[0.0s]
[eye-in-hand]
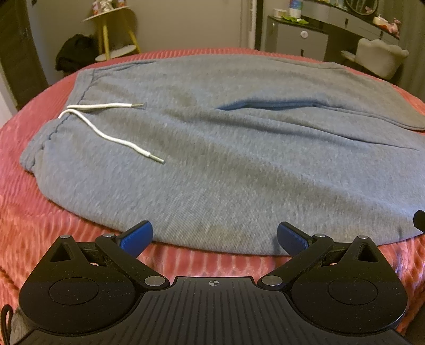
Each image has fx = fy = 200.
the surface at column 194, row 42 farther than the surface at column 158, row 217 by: 1317 millimetres
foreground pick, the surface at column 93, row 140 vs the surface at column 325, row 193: The surface at column 325, row 193
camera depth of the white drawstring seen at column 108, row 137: 266 millimetres
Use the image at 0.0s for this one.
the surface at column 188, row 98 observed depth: 313 millimetres
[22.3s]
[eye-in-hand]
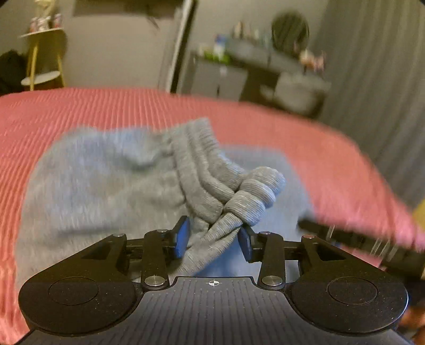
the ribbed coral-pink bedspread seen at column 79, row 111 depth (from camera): 354 millimetres
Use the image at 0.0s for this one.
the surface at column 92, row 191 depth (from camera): 207 millimetres
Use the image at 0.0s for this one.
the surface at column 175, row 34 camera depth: 1442 millimetres
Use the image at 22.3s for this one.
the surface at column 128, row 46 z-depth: 1309 millimetres
